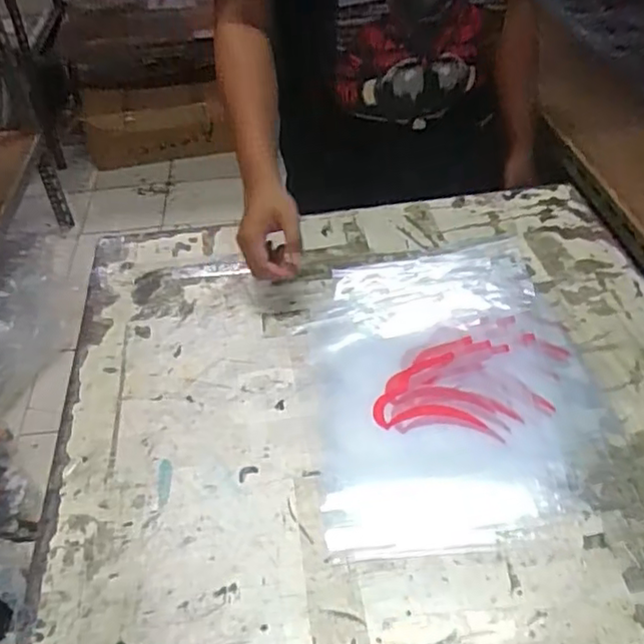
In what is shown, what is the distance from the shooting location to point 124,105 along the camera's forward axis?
2.389m

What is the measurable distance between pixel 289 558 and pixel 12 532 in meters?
1.046

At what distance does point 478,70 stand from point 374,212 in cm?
25.0

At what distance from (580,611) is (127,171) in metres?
2.275

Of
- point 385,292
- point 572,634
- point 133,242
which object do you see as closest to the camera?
point 572,634

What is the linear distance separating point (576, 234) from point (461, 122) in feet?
0.963

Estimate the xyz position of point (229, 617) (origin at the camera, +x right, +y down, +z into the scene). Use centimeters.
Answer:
(-7.7, 24.8, 54.3)

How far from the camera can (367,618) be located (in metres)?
0.538

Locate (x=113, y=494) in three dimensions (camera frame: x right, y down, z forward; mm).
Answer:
(-203, 168, 627)

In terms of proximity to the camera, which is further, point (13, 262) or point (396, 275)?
point (13, 262)

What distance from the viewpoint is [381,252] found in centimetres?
88.1

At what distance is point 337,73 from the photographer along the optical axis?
86.4cm

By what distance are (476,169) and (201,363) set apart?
2.284 ft

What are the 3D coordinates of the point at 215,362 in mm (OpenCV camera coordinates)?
(-123, 47, 747)

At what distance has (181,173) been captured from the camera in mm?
2429

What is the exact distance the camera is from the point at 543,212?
35.95 inches

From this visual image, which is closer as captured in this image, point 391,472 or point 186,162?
point 391,472

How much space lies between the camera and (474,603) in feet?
1.783

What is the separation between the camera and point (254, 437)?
0.676 m

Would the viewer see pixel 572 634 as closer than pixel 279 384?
Yes

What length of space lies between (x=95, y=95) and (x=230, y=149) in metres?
0.575

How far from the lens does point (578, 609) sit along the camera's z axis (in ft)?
1.755

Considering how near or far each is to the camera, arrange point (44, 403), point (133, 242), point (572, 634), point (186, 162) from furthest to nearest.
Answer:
1. point (186, 162)
2. point (44, 403)
3. point (133, 242)
4. point (572, 634)
